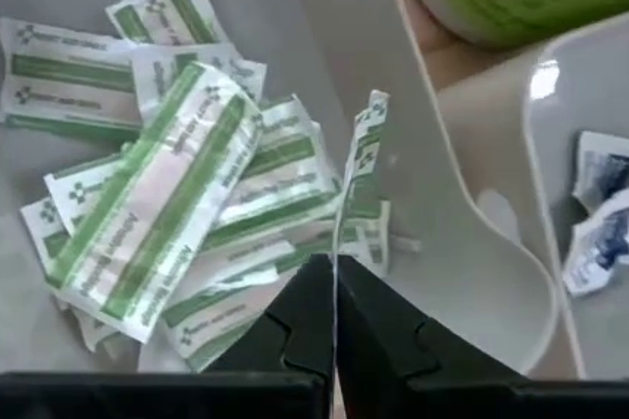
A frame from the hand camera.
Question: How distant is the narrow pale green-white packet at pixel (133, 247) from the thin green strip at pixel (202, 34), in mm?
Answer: About 76 millimeters.

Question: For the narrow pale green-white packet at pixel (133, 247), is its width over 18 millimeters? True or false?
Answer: True.

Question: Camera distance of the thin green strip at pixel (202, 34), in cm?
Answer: About 16.4 centimeters.

